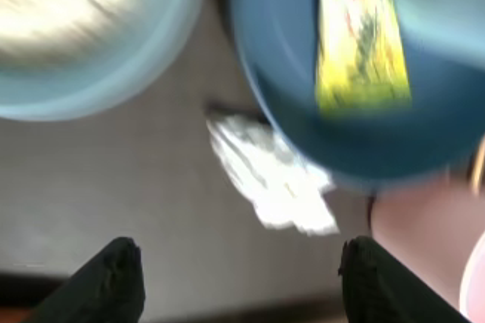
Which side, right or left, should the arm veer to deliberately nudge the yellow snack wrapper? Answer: right
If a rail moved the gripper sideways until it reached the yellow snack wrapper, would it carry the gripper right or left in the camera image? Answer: right
